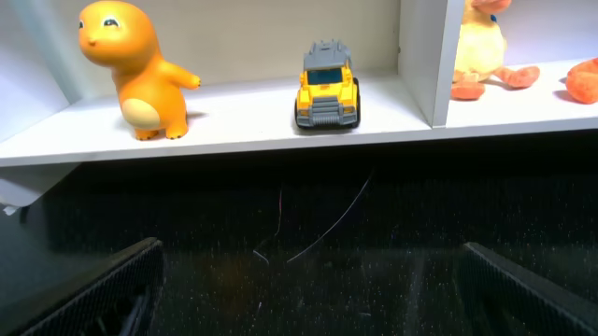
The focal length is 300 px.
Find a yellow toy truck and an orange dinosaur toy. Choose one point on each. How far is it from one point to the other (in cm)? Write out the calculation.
Yellow toy truck: pixel (327, 89), depth ≈ 28.0 cm
Orange dinosaur toy: pixel (140, 79), depth ≈ 28.7 cm
Offset in the image plane ≈ 17.7 cm
Depth offset = 28.7 - 28.0 = 0.7 cm
Total distance = √(offset in the image plane² + depth offset²) = √(17.7² + 0.7²) = 17.7 cm
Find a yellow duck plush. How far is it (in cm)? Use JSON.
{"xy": [481, 51], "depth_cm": 31.9}
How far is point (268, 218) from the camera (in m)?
0.348
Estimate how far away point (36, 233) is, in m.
0.384
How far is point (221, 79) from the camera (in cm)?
47.5
